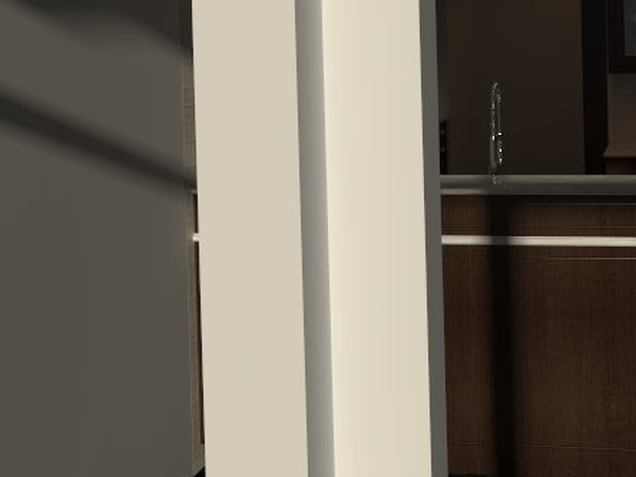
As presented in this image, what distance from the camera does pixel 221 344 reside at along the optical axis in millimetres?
784

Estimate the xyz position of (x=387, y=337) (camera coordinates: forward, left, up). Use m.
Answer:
(0.82, -0.04, -0.06)

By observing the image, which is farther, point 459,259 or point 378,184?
point 459,259

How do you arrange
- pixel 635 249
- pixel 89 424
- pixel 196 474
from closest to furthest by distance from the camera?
pixel 89 424
pixel 635 249
pixel 196 474

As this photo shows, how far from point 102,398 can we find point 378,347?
3.53 meters

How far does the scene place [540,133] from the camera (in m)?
11.3

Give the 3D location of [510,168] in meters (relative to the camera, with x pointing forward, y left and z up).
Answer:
(11.44, -1.75, 0.63)

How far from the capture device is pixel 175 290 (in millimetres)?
4804

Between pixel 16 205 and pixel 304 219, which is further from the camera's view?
pixel 16 205

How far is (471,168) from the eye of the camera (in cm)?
1103

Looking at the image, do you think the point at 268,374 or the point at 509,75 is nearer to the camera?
the point at 268,374

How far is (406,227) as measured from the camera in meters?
0.81

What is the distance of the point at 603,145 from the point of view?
7700 millimetres

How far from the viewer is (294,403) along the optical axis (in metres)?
0.78

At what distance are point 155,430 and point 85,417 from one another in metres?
0.57

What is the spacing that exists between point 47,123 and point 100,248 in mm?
539

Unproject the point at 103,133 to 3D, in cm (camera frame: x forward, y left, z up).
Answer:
(417, 69, 34)

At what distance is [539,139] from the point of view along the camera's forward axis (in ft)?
37.2

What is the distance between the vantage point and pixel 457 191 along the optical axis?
4.63 metres

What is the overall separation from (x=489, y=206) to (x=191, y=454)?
148cm

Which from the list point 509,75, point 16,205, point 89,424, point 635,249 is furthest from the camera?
point 509,75

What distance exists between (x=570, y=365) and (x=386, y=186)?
398cm

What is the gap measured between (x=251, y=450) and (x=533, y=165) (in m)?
10.8
